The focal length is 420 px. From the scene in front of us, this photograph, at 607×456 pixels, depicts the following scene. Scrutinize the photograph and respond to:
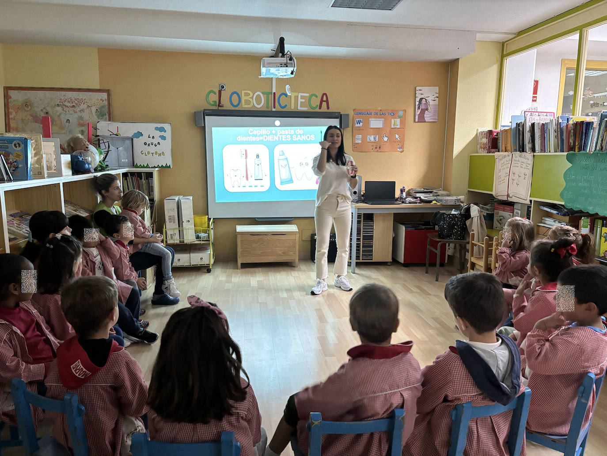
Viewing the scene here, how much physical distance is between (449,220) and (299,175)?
188 cm

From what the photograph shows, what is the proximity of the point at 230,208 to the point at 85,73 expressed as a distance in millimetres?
2173

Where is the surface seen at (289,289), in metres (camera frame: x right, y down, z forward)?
(-0.14, 0.61, 4.21)

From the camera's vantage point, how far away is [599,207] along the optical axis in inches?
125

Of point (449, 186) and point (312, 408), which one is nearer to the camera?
point (312, 408)

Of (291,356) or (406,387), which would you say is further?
(291,356)

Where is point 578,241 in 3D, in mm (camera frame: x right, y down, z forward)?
(1489, 72, 2287)

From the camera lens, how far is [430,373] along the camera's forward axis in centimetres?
127

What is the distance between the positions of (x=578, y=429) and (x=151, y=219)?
4296mm

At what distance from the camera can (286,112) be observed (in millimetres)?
5082

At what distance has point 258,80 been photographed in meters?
4.98

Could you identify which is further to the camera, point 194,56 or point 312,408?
point 194,56

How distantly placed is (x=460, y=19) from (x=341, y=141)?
5.69 feet

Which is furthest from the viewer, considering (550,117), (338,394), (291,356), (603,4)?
(550,117)

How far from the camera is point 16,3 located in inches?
151

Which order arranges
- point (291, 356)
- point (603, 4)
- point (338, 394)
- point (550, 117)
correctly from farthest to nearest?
point (550, 117), point (603, 4), point (291, 356), point (338, 394)

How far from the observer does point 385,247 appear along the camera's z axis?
514cm

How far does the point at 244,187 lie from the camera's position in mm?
5203

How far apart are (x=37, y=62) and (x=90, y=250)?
3.10 metres

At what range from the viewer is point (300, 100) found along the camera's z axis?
5.10 m

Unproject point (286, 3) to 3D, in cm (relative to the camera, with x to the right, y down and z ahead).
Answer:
(-16, -201, 379)

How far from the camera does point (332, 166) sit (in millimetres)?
4078

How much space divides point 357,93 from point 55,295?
167 inches
